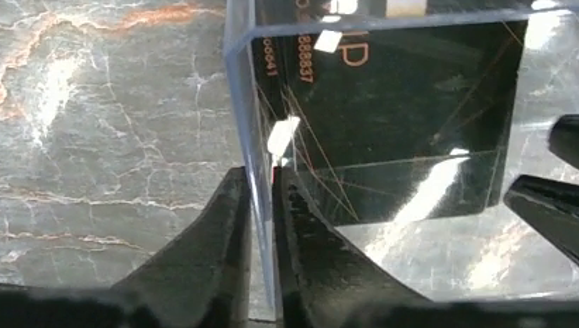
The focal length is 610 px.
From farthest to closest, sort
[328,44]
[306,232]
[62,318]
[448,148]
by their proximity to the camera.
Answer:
[448,148] → [328,44] → [306,232] → [62,318]

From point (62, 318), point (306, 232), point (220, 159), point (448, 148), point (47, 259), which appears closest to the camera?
point (62, 318)

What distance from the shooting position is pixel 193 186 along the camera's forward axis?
222mm

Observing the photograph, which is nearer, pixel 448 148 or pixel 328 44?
pixel 328 44

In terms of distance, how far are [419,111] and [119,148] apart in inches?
4.18

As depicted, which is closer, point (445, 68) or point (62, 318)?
point (62, 318)

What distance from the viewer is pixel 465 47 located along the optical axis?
13.5cm

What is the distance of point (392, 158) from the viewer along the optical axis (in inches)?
6.21

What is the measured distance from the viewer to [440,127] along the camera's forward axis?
0.496 ft

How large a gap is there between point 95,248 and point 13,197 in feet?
0.13

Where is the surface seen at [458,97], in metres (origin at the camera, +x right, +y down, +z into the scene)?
(0.040, -0.016, 0.145)

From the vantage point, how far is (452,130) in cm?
15.2

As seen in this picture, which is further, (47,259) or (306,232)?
(47,259)

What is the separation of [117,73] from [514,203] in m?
0.12

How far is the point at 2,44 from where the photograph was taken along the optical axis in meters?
0.17

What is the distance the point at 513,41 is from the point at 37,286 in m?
0.22

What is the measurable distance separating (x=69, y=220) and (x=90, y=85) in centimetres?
7.0

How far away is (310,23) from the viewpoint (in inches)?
4.53

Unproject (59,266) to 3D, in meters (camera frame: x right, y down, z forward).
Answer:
(-0.095, 0.042, 0.255)

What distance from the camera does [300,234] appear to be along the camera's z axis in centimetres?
10.2

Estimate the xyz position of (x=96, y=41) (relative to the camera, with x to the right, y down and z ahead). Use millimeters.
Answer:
(-56, -36, 173)

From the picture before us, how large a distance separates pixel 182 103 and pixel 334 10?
0.09 metres

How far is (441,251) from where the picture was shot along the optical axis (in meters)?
0.26
